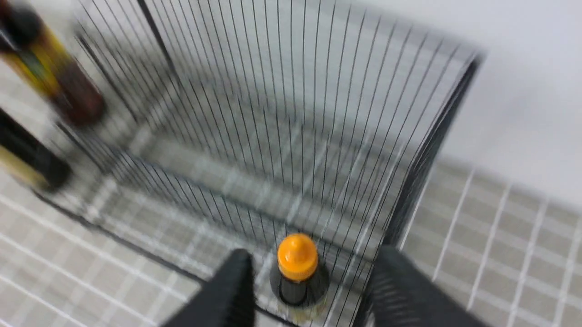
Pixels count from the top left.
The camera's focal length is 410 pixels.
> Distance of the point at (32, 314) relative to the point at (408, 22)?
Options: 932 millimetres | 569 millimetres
569 millimetres
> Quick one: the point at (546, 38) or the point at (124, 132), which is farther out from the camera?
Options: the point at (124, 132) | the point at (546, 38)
the point at (124, 132)
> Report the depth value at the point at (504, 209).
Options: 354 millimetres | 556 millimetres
556 millimetres
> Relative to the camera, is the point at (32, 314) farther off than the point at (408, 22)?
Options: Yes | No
Yes
